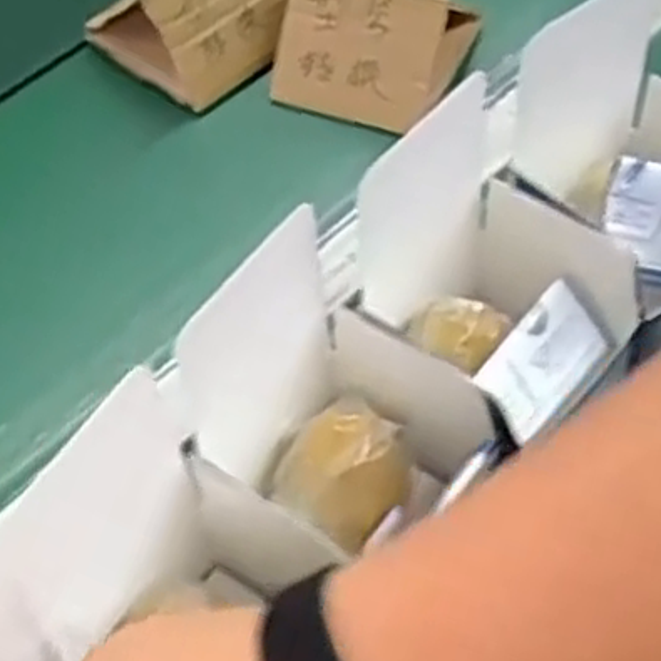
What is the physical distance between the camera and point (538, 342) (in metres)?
0.459

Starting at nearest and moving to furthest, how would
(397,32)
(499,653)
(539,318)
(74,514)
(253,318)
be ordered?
(499,653) → (74,514) → (253,318) → (539,318) → (397,32)

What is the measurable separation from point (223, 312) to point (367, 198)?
0.083m

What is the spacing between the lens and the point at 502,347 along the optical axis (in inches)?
17.88

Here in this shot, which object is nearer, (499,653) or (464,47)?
(499,653)

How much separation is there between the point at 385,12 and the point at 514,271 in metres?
0.223

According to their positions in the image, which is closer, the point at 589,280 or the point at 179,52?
the point at 589,280

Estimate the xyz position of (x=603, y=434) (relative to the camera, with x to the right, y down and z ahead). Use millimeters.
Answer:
(61, 23, 257)

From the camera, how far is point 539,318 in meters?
0.463

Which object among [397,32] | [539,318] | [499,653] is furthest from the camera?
[397,32]

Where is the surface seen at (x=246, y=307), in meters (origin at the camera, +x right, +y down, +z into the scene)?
(-0.031, -0.009, 0.403)

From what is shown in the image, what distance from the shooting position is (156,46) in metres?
0.696

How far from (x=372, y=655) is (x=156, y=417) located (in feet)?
0.478

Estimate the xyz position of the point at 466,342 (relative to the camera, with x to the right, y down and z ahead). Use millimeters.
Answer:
(55, 5, 458)

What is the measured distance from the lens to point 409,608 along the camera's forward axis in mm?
255

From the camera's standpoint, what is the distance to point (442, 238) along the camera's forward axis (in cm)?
48.2

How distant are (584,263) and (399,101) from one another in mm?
243

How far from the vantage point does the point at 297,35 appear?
26.55 inches

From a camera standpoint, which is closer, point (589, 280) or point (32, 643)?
point (32, 643)

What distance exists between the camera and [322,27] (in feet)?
2.181

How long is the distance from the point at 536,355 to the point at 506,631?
221 millimetres

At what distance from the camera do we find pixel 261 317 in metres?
0.418

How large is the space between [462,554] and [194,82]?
1.598 ft
